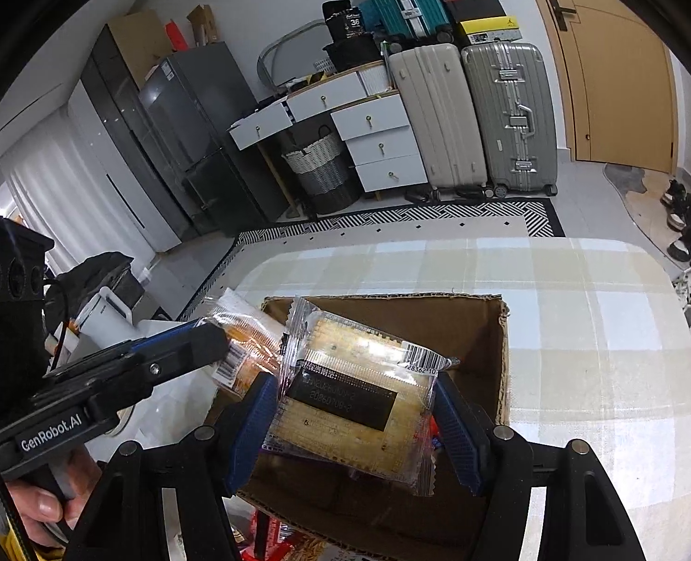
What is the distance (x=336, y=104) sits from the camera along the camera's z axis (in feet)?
4.164

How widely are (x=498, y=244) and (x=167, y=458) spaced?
406 mm

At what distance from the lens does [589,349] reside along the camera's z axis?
19.1 centimetres

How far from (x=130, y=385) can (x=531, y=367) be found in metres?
0.311

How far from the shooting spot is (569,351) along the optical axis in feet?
0.662

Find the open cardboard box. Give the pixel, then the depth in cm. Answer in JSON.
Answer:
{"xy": [478, 337], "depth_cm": 19.4}

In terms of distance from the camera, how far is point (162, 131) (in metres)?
1.651

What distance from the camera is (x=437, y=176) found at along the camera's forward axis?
1.387 meters

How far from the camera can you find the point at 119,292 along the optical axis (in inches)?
53.18

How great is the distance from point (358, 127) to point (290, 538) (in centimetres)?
155.6

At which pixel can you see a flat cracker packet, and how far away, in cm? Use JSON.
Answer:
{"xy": [353, 388], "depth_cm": 11.3}

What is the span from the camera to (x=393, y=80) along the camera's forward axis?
1116 millimetres

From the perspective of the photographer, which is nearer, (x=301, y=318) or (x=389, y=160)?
(x=301, y=318)

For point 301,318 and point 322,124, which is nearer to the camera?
point 301,318

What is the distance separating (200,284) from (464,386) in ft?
6.853

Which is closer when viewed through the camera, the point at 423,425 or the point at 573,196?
the point at 423,425

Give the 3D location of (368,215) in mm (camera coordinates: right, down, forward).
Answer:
(129, -375, 1605)

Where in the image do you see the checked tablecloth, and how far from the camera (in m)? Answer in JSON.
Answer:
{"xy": [593, 347], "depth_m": 0.191}

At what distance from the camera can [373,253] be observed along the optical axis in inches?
18.10

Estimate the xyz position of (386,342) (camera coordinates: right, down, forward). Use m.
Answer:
(0.018, 0.028, 0.124)
